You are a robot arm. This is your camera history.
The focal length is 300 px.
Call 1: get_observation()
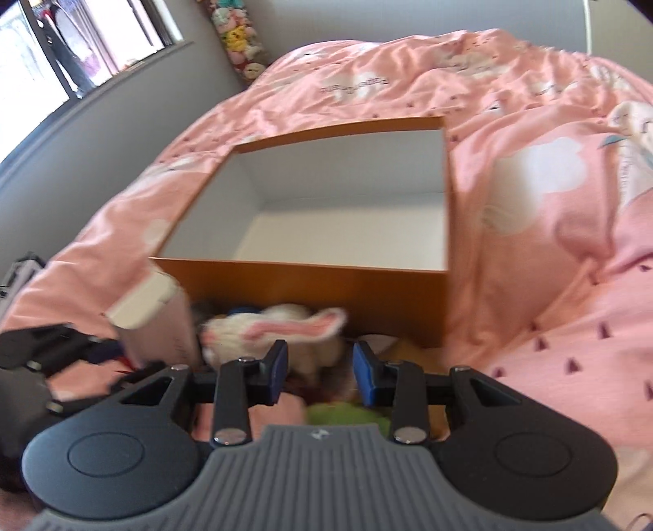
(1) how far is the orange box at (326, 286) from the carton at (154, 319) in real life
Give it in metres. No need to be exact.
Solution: ~0.13 meters
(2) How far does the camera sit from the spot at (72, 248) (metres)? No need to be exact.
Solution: ~0.36 meters
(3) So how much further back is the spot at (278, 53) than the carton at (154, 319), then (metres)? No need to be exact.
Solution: ~1.71 meters
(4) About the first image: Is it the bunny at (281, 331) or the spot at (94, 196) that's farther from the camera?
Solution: the spot at (94, 196)
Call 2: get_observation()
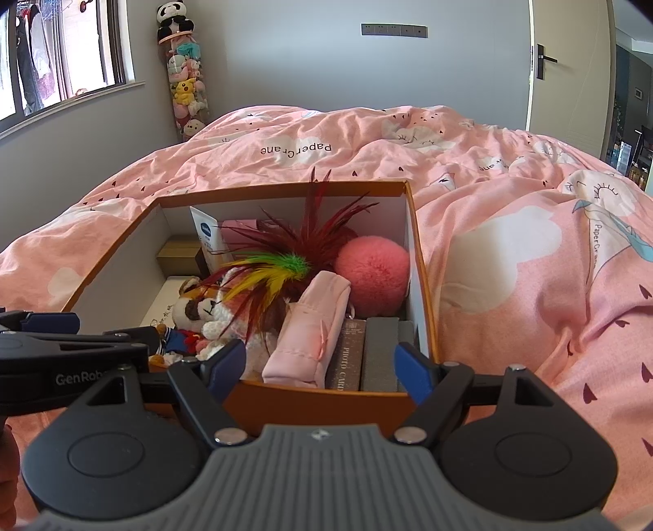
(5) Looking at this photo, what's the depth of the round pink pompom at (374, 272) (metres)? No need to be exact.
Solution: ~0.26 meters
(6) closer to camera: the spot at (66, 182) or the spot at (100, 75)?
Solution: the spot at (66, 182)
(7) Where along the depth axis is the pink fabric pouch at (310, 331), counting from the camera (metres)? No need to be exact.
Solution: ~0.19 meters
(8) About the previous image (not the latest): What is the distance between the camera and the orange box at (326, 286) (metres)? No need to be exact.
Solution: ~0.23 meters
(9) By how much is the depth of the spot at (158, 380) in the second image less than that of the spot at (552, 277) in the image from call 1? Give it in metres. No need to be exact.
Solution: 0.11 meters
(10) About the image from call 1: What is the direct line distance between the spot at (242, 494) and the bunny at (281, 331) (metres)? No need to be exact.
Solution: ~0.17 meters
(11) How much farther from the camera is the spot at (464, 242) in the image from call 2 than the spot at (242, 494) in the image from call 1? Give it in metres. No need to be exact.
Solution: 0.24 meters
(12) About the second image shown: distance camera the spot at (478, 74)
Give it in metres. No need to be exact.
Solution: ~1.53 meters
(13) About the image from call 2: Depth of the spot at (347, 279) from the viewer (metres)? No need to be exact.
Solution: ~0.26 meters
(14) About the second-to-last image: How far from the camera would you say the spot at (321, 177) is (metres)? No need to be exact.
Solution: ~0.41 meters
